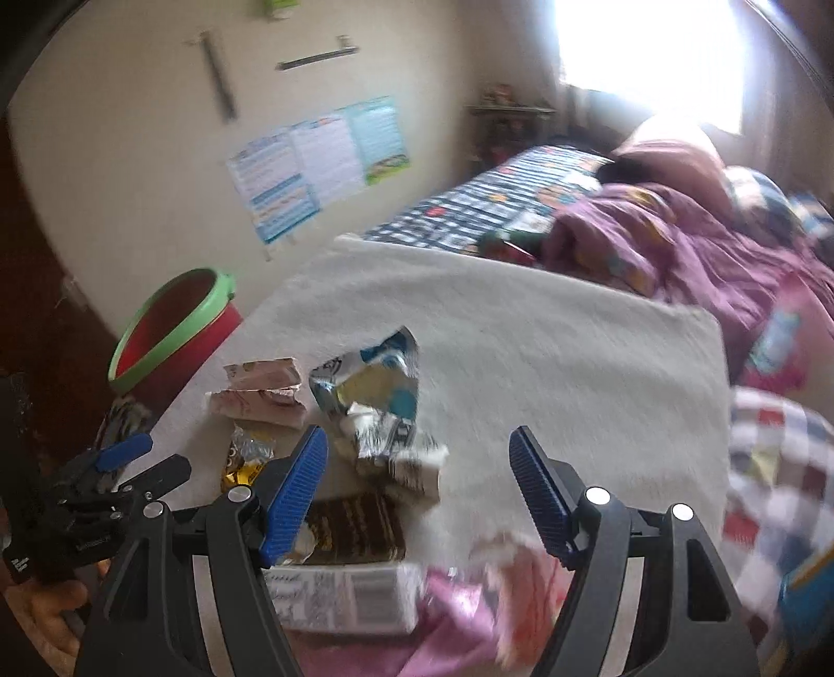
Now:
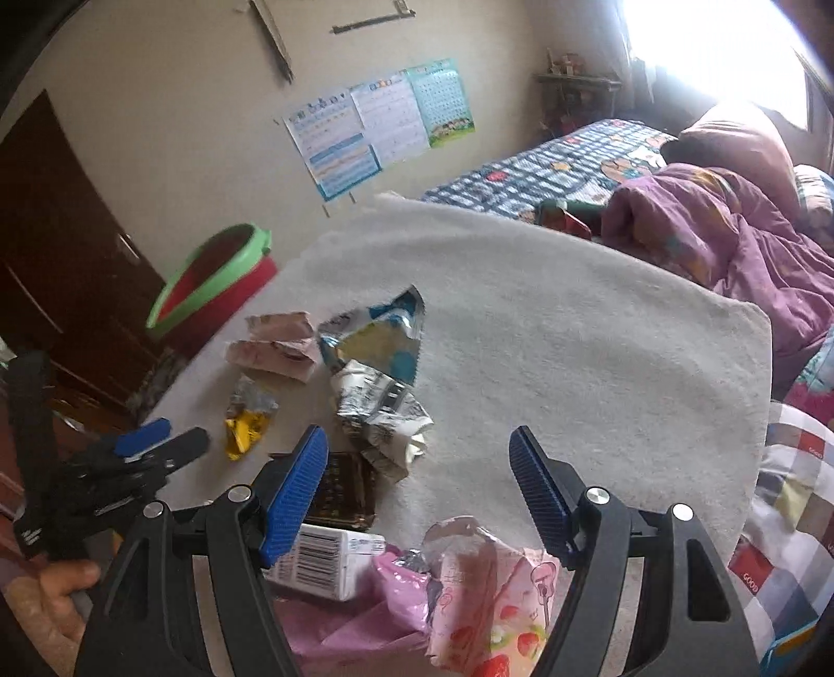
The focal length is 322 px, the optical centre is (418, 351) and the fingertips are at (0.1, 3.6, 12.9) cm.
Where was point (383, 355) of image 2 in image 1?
[381, 395]
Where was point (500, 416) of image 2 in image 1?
[501, 437]
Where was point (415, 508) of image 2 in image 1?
[443, 532]
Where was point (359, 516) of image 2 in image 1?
[393, 550]
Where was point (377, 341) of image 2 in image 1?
[375, 382]
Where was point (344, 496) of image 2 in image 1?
[371, 534]
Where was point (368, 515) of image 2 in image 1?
[400, 547]
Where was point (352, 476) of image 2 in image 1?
[377, 515]
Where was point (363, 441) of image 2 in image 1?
[385, 478]
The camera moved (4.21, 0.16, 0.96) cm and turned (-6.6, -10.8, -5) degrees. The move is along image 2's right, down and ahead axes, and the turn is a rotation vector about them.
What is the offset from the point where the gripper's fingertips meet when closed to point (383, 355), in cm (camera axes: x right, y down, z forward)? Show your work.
Match in image 1: (381, 395)
Lens distortion: small
Corrected for the turn = (381, 395) rotated by (6.6, 10.8, 5) degrees = (440, 357)
Parallax in x = 440 - 383 = 57 px
Pixels from centre = 440 - 418 = 22 px
Depth = (focal length · move right - pixels from centre · move ahead) / parallax = (322 · 4.21 - 22 · 0.96) / 57 = (1355.62 - 21.12) / 57 = 1334.5 / 57 = 23.4 cm
Right of the camera = (x - centre x) · depth / focal length = (383 - 418) · 23.4 / 322 = -2.5 cm
Down from the camera = (y - centre y) · depth / focal length = (355 - 351) · 23.4 / 322 = 0.3 cm
From the fingertips = (right, down, depth) - fingertips = (-2.5, 0.3, 23.4) - (0.1, 3.6, 12.9) = (-2.6, -3.3, 10.5) cm
Between the fingers? no
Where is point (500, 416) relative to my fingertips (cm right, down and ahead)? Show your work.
Match in image 1: (501, 437)
Lens distortion: small
Corrected for the turn = (501, 437) rotated by (6.6, 10.8, 5) degrees = (560, 412)
Parallax in x = 560 - 500 = 60 px
Pixels from centre = 560 - 418 = 142 px
Depth = (focal length · move right - pixels from centre · move ahead) / parallax = (322 · 4.21 - 142 · 0.96) / 60 = (1355.62 - 136.32) / 60 = 1219.3 / 60 = 20.3 cm
Right of the camera ≈ 5.3 cm
Down from the camera ≈ 4.3 cm
From the fingertips = (right, down, depth) - fingertips = (5.3, 4.3, 20.3) - (0.1, 3.6, 12.9) = (5.2, 0.7, 7.4) cm
Between the fingers? no
